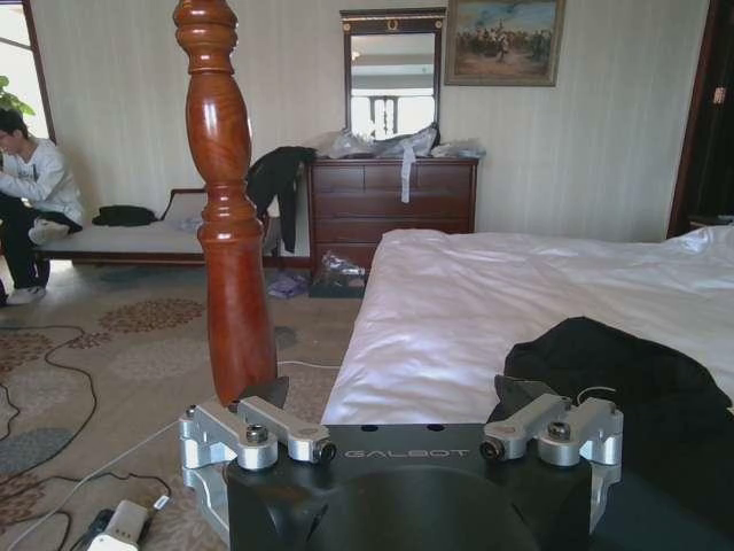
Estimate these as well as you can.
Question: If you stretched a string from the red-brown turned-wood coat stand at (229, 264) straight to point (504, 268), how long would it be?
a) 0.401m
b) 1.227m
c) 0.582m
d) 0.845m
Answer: d)

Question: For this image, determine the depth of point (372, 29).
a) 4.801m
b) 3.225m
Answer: b)

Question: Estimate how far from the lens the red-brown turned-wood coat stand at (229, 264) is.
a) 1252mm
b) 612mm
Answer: b)

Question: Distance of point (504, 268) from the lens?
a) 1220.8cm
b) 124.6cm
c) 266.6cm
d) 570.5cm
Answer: b)

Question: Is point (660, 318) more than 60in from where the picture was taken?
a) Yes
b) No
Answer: b)

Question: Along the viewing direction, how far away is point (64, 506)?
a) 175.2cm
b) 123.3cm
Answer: b)

